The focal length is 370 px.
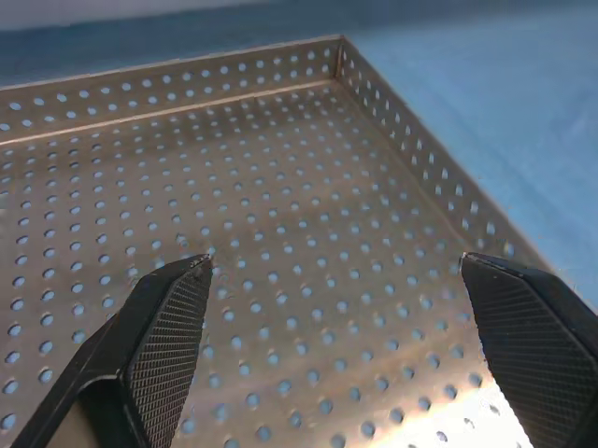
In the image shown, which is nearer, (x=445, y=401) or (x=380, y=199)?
(x=445, y=401)

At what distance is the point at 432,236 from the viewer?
250mm

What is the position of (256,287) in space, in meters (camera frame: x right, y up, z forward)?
(-0.023, -0.038, 0.222)

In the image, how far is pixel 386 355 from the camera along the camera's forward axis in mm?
197

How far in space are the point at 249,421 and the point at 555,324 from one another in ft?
0.490

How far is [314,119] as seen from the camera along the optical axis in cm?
32.5

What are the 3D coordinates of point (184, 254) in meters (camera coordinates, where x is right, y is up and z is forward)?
(-0.070, -0.019, 0.236)

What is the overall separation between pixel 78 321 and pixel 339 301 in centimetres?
14.8

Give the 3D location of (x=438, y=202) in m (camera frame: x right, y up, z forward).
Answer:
(0.101, 0.015, 0.262)

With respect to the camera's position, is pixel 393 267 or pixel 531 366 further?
pixel 393 267

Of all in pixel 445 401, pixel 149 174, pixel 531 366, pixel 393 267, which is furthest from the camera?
pixel 149 174

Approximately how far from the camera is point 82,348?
2.48 inches

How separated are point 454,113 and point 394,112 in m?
0.080

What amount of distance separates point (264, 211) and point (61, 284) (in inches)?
5.25

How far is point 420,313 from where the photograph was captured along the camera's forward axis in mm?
213

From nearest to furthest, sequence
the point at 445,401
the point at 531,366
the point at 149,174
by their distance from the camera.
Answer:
the point at 531,366, the point at 445,401, the point at 149,174

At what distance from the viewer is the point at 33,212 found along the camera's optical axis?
0.829ft

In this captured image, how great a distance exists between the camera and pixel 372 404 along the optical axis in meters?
0.181

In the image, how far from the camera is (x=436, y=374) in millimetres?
191

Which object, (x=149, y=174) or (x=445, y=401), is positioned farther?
(x=149, y=174)

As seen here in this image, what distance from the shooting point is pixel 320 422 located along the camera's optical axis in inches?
6.93

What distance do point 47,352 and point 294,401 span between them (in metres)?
0.133

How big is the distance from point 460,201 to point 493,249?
3.9cm
